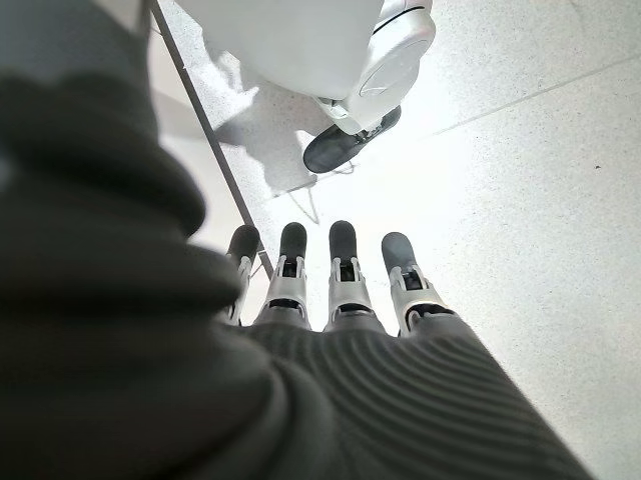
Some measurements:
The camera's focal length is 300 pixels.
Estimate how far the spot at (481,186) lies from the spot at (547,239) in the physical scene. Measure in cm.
14.4
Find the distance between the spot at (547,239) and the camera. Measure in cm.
49.0
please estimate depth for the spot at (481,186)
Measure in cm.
48.9
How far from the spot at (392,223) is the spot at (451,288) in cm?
16.0
